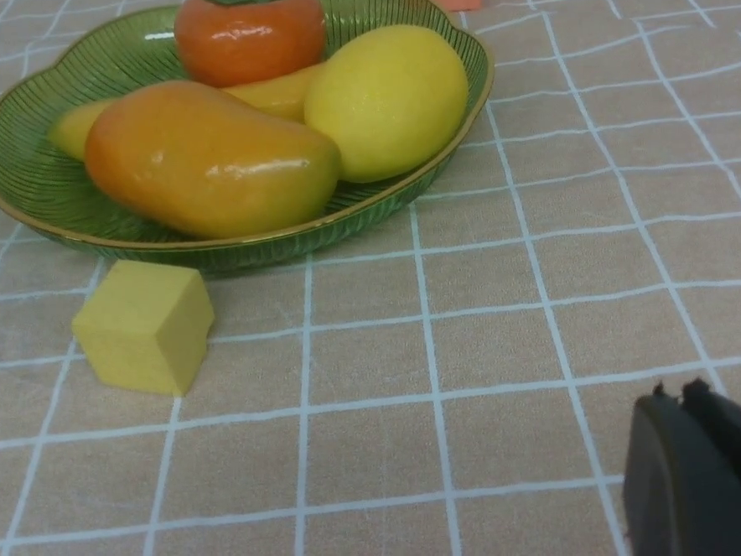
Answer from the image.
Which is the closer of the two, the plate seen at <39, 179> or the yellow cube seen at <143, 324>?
the yellow cube
